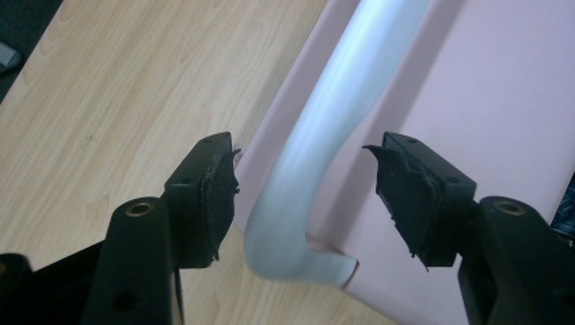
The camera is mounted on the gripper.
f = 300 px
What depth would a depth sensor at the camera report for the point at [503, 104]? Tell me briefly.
The point at [503, 104] lies at roughly 7.5 in from the camera.
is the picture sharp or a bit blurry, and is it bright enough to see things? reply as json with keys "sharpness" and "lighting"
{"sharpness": "a bit blurry", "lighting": "bright enough"}
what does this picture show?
a black two-fingered gripper is open around a pale, curved handle on a pinkish panel, with a light wood-look surface beside it.
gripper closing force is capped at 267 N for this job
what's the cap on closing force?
267 N
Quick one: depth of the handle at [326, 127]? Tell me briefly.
Seen from the camera, the handle at [326, 127] lies at a depth of 4.6 in.
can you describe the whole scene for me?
two black gripper fingers with ragged-looking inner pads reach in from the bottom left and right. between them is a smooth, pale bluish-white handle with a curved end, attached to a pale pink panel. a light wood-grain surface fills much of the left side, with a dark area in the top left corner.
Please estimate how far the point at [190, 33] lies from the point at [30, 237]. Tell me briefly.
The point at [190, 33] and the point at [30, 237] are 11.7 in apart.
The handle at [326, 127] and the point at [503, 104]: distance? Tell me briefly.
The Euclidean distance from the handle at [326, 127] to the point at [503, 104] measures 5.8 in.
